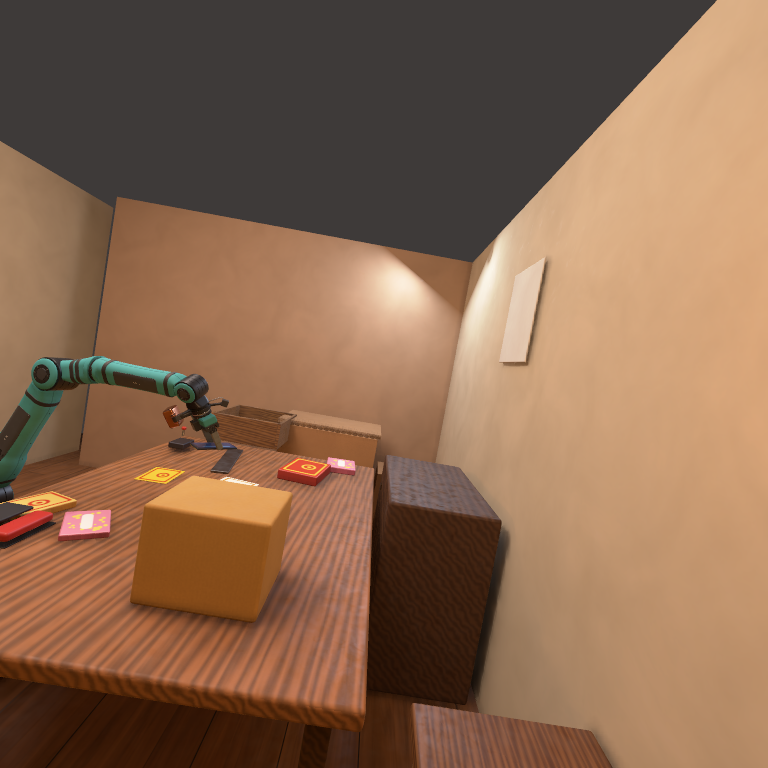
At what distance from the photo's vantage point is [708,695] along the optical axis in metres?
0.724

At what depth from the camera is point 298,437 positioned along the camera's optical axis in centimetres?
303.3

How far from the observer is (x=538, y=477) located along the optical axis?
156.2cm

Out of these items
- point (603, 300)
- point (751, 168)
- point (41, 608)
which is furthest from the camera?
point (603, 300)

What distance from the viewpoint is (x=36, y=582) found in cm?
100.9

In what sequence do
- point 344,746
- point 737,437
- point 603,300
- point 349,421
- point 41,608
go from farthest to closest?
1. point 349,421
2. point 344,746
3. point 603,300
4. point 41,608
5. point 737,437

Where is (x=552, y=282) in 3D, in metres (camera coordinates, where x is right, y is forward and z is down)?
(0.749, 1.762, -0.451)

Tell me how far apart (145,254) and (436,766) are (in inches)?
162.57

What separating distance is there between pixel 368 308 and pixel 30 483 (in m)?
3.105

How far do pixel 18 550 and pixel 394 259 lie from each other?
322.3cm

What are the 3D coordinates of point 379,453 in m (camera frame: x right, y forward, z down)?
(-0.043, 3.756, 0.658)

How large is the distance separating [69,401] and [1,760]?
3.386 metres

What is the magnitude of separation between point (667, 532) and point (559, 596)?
523 millimetres

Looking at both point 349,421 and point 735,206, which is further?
point 349,421

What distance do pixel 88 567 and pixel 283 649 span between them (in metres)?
0.623

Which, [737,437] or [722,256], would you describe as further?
[722,256]

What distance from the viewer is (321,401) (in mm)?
3723

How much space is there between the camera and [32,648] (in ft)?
2.672

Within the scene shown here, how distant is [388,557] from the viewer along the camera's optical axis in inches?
67.26

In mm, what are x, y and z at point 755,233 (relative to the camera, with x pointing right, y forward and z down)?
(746, 796, -302)

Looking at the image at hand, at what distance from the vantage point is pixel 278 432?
2.708 m

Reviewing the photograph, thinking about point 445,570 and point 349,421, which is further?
point 349,421

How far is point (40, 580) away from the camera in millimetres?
1019
